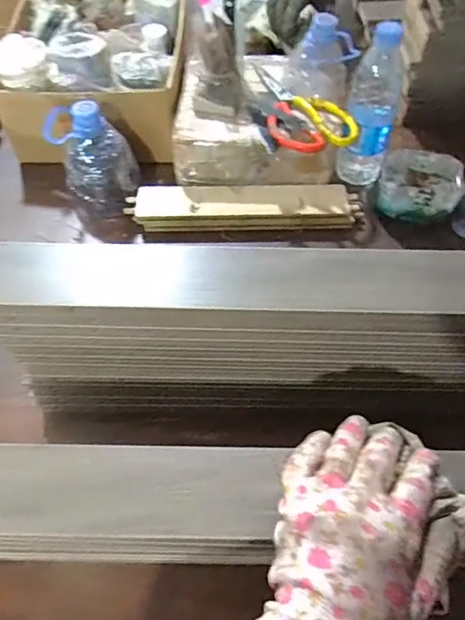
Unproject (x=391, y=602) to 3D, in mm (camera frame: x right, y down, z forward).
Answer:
(86, 158, 261)

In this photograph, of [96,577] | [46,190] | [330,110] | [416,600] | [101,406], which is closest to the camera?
[416,600]

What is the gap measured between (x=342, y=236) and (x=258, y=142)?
0.554ft

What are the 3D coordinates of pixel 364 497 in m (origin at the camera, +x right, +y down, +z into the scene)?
(0.080, 0.113, 0.291)

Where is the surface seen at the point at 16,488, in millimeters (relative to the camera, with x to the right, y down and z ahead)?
(-155, 128, 346)

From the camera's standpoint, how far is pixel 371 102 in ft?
2.07

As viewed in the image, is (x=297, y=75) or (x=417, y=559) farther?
(x=297, y=75)

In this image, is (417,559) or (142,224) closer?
(417,559)

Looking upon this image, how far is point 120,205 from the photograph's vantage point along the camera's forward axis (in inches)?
26.31

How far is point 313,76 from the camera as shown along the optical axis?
0.67 m

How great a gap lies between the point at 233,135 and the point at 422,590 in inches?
20.91

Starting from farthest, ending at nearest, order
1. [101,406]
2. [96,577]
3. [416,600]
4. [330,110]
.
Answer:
[330,110]
[101,406]
[96,577]
[416,600]

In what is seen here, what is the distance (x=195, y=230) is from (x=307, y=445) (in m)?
0.40

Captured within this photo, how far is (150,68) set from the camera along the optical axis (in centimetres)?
64.5

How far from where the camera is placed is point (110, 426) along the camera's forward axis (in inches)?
20.84

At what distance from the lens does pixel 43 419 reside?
1.715 feet

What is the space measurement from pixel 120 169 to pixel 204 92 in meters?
0.15

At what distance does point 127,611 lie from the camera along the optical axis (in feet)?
1.41

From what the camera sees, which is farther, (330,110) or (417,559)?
(330,110)

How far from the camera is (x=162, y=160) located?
0.72m

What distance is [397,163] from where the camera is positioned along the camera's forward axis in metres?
0.68

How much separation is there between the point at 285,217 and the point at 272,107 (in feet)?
0.47

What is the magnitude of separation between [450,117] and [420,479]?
79.5 centimetres
